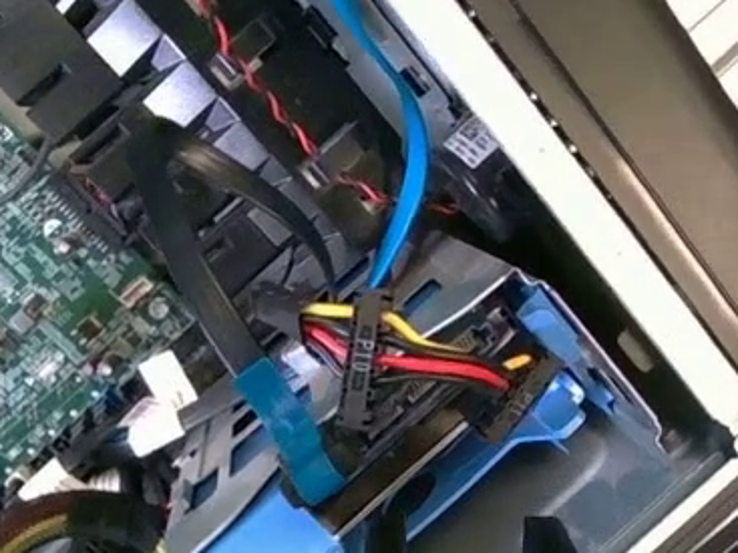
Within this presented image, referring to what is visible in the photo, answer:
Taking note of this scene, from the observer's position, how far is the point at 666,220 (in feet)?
0.539

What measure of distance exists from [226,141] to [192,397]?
0.082 m

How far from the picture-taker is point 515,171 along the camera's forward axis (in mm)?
173

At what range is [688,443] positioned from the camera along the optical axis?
188mm

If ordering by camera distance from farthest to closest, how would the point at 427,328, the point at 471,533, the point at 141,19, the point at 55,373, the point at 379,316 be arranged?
the point at 55,373
the point at 471,533
the point at 141,19
the point at 427,328
the point at 379,316

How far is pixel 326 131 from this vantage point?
21.7 centimetres

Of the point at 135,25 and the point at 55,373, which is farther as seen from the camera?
the point at 55,373

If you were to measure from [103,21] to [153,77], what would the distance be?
0.018 metres

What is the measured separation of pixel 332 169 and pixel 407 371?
8.9cm

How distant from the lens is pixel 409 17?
0.151 metres

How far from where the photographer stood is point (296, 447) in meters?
0.141

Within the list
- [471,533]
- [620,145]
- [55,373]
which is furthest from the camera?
[55,373]

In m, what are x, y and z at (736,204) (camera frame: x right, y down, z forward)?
(0.079, -0.016, 0.166)

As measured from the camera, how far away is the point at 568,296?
0.613ft

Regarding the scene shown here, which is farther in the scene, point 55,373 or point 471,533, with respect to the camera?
point 55,373

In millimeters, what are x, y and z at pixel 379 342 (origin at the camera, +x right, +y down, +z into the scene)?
(2, 12, 137)

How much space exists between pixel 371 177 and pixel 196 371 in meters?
0.085

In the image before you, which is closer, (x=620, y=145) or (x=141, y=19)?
(x=620, y=145)

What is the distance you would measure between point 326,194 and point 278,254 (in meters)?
0.024

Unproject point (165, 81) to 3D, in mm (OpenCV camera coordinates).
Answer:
(-53, -51, 214)

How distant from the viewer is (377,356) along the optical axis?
0.136 m

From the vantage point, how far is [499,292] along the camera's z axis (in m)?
0.187

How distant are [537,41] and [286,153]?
0.084m
